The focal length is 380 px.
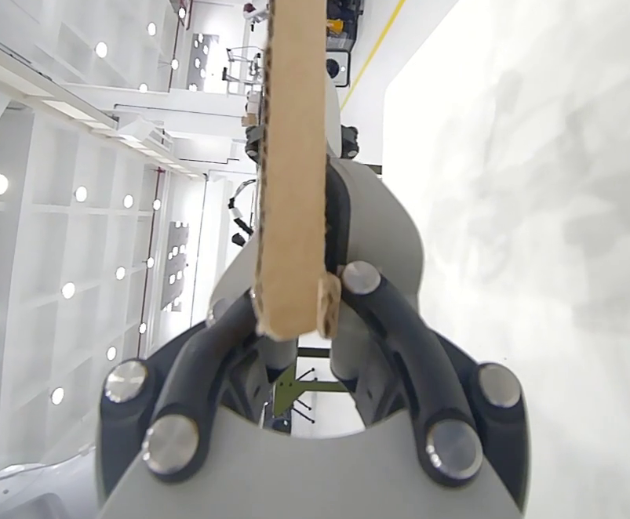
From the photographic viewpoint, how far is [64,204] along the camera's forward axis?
5304 millimetres

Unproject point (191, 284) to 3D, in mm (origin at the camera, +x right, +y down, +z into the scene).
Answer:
(-2400, 459, 7381)

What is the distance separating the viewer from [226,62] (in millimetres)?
6432

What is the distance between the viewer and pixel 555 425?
297 mm

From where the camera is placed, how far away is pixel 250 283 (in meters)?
0.095

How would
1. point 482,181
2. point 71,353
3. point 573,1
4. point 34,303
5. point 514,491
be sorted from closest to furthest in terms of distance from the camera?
point 514,491 < point 573,1 < point 482,181 < point 34,303 < point 71,353

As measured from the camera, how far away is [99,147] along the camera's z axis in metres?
5.842

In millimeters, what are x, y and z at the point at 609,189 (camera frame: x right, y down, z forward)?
(198, -44, 232)

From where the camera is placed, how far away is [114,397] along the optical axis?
0.240ft

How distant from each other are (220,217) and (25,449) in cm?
430.3

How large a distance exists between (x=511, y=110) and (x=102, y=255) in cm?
700.4

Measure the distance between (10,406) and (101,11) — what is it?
5441mm

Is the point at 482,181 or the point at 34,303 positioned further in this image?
the point at 34,303

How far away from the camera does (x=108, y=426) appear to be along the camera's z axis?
7.0cm

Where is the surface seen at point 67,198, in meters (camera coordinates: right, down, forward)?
(-3.614, -0.859, 5.336)

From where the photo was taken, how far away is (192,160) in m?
7.202

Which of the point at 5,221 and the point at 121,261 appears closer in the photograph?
the point at 5,221

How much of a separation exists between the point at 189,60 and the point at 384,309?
7959mm

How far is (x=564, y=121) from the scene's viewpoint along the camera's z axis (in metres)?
0.266

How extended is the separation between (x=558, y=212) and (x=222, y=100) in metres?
5.787

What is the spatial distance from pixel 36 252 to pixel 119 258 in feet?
5.922

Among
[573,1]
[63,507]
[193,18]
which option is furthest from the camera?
[193,18]

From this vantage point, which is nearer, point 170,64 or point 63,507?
point 63,507
